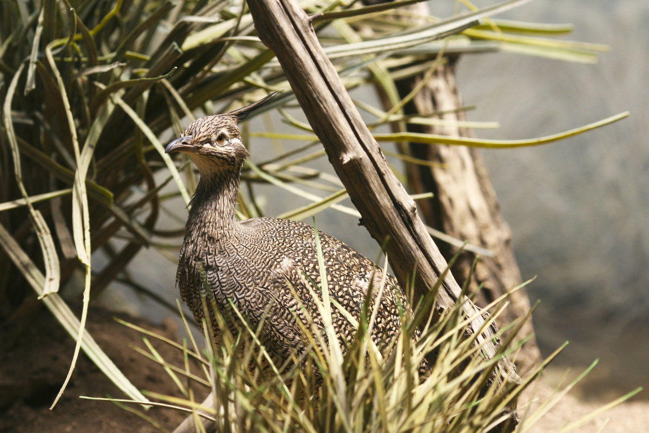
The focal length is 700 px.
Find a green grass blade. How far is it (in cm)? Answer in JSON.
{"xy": [494, 143], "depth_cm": 57.6}
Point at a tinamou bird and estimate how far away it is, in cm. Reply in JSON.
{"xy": [266, 254], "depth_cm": 55.6}
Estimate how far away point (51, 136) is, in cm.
67.4
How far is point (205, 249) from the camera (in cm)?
55.1
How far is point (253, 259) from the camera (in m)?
0.550
